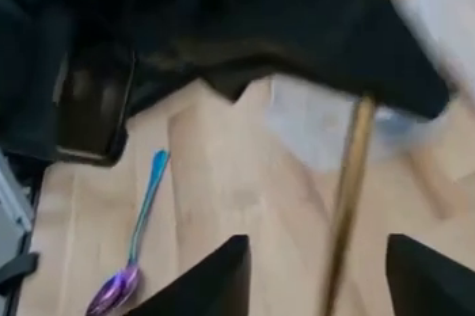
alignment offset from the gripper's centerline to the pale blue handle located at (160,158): 148 mm to the left, 100 mm down
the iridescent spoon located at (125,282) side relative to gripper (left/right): left
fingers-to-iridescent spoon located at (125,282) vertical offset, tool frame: 170 mm down
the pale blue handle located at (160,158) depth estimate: 494 mm
